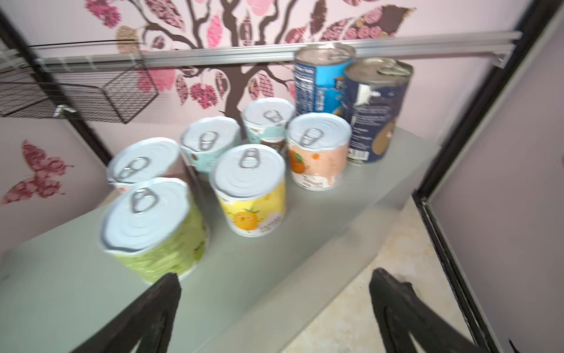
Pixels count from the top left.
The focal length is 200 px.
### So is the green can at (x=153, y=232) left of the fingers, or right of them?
Left

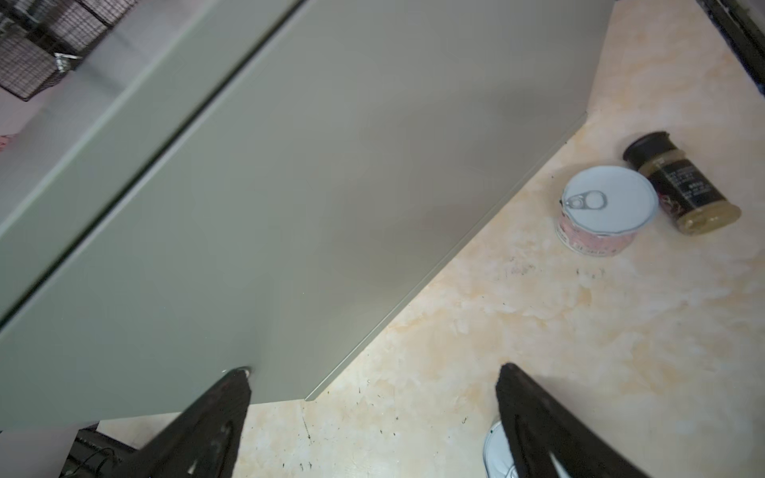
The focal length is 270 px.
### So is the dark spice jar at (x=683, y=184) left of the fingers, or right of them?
Right

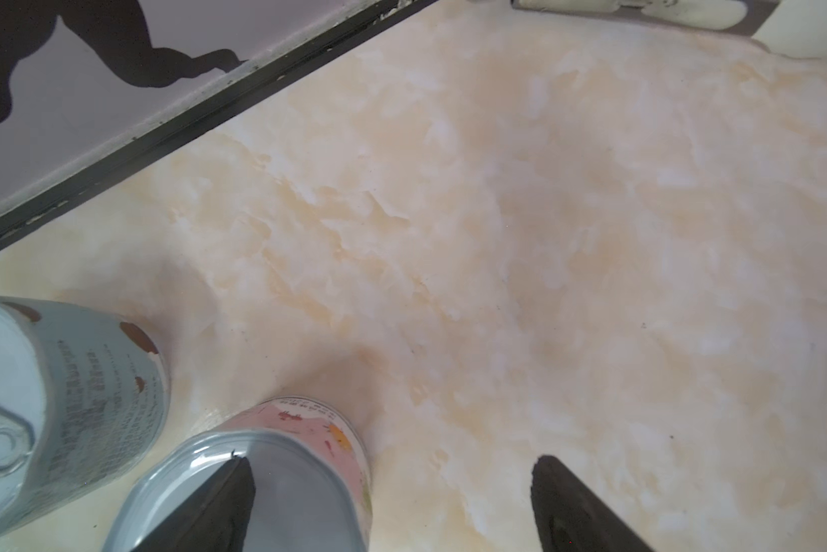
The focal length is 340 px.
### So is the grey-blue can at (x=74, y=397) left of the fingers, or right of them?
Left

